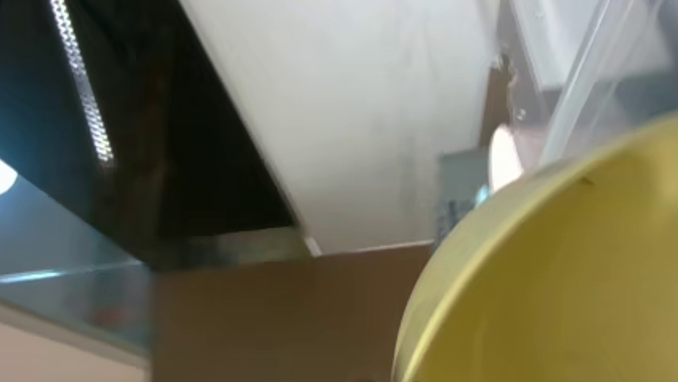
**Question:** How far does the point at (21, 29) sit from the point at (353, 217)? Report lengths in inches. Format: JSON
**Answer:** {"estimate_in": 33.2}

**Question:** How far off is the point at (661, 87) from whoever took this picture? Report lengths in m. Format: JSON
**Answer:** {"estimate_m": 0.163}

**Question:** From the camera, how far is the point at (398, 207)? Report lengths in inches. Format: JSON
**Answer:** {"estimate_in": 44.0}

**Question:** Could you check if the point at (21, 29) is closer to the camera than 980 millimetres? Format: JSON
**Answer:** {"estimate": false}

